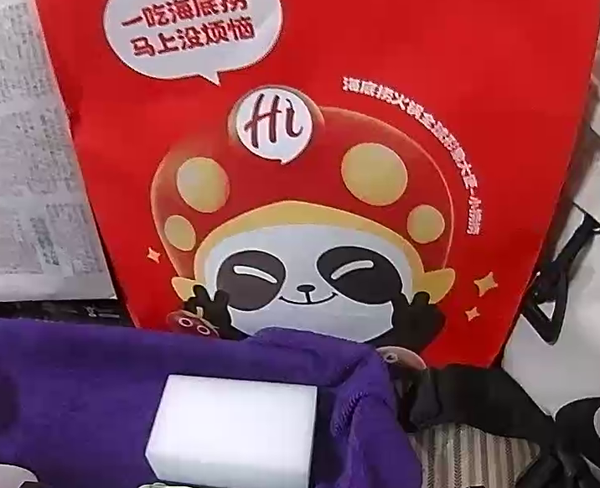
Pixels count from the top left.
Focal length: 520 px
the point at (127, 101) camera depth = 221 millimeters
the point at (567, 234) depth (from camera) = 220 millimeters
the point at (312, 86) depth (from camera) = 204 millimeters
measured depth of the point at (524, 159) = 202 millimeters
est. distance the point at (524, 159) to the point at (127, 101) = 173 millimeters
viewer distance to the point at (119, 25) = 197 millimeters
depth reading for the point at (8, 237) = 272 millimeters
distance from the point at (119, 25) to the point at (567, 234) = 218 millimeters
